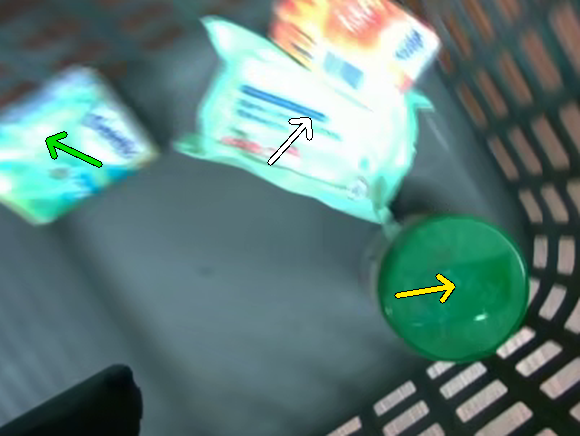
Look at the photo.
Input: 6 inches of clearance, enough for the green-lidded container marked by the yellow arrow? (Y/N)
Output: Y.
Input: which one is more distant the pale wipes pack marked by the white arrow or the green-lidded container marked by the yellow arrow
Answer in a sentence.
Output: Looking at the pale wipes pack marked by the white arrow and the green-lidded container marked by the yellow arrow, the one further back is the pale wipes pack.
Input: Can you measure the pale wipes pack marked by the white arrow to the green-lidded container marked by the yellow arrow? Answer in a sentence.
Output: A straight line from the pale wipes pack marked by the white arrow to the green-lidded container marked by the yellow arrow would be 5 inches long.
